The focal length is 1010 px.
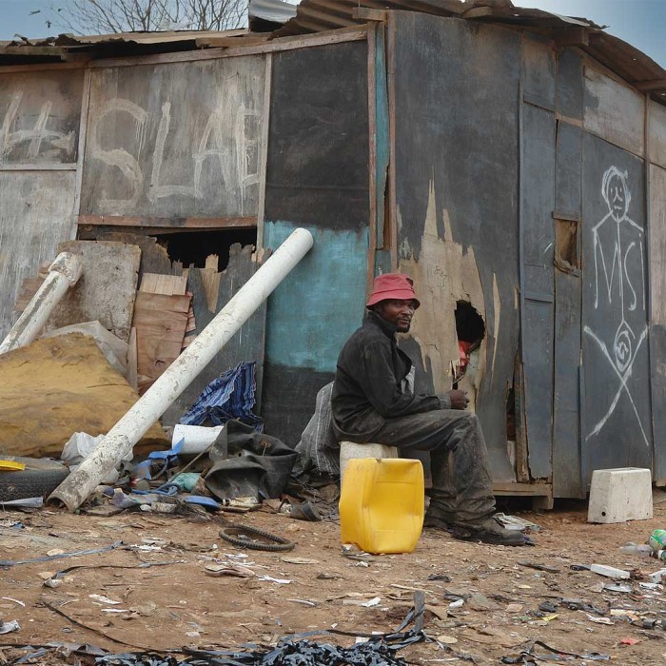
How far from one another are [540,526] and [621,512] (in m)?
0.92

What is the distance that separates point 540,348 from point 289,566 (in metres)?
4.56

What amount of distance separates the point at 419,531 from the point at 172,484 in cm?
198

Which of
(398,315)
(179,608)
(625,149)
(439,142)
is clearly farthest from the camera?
(625,149)

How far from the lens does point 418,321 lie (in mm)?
8195

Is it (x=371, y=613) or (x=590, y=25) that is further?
(x=590, y=25)

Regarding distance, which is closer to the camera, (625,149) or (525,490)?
(525,490)

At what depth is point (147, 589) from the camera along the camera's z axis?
4.45 meters

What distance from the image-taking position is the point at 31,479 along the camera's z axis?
6363mm

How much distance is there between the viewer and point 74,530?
5.74 meters

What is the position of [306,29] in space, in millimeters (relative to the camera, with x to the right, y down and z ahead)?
(-230, -2664, 8844)

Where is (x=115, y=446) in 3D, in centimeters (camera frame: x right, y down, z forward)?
(-148, 77, 685)

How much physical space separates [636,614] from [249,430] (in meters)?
3.55

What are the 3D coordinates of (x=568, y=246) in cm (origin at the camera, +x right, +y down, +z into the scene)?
(228, -83, 974)

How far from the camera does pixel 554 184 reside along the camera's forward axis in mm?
9469

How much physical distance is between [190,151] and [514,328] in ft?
11.1

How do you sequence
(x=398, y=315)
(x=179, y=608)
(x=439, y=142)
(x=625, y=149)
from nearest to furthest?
(x=179, y=608) < (x=398, y=315) < (x=439, y=142) < (x=625, y=149)

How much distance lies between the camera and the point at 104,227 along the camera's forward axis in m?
9.54

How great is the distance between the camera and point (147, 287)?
30.1 feet

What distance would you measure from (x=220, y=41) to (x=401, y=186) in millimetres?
2289

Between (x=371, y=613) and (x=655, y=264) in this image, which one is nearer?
(x=371, y=613)

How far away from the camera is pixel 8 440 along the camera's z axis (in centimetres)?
720

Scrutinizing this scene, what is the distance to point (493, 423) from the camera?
28.8 ft
